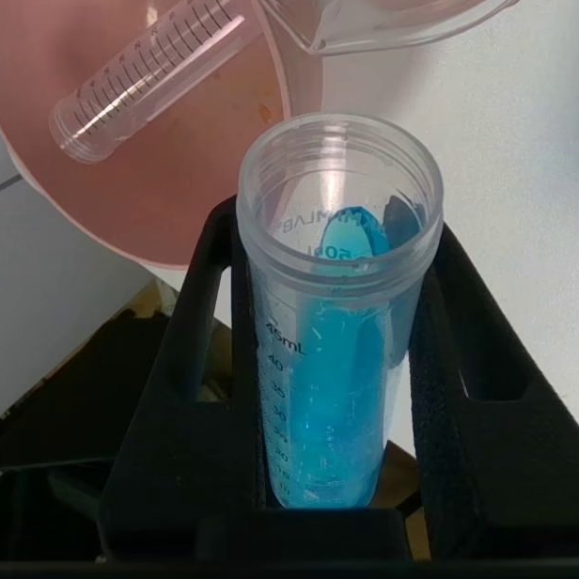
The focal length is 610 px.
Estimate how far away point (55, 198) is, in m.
0.267
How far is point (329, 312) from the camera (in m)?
0.098
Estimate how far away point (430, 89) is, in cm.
23.7
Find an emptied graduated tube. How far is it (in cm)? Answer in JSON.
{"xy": [195, 37], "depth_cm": 22.4}
